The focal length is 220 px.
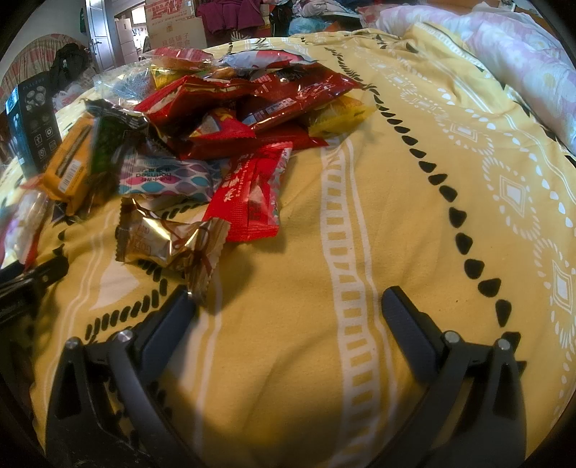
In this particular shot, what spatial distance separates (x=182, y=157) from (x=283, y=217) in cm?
7.5

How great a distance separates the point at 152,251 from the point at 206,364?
6.2 cm

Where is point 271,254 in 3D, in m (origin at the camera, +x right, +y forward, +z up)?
(-0.006, 0.109, -0.013)

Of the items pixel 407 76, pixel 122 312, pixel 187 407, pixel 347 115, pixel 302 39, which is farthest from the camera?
pixel 302 39

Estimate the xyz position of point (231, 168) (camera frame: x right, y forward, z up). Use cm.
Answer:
(-3.4, 14.0, 4.0)

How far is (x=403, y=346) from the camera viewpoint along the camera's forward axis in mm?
73

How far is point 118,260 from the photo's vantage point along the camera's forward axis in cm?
10.8

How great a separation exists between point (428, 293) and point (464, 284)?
2.7 centimetres

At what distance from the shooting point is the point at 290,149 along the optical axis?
14.4cm

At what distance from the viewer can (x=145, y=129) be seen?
0.109 meters

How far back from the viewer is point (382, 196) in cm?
13.1

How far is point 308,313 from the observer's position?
0.089 meters

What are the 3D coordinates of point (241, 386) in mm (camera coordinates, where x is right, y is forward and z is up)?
(-16, 68, -60)

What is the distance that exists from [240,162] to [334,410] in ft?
0.467

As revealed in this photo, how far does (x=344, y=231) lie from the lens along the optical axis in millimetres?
116

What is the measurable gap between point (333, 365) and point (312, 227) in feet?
0.231

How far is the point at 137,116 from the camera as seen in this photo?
0.104 meters

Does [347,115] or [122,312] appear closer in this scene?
[122,312]

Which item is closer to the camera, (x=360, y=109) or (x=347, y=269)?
(x=347, y=269)

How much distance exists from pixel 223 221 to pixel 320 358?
7.1 centimetres

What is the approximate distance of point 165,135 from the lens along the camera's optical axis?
4.57 inches

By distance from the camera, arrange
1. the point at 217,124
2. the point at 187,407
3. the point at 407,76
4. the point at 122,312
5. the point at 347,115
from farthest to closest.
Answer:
1. the point at 407,76
2. the point at 347,115
3. the point at 217,124
4. the point at 122,312
5. the point at 187,407

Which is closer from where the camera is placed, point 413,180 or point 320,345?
point 320,345
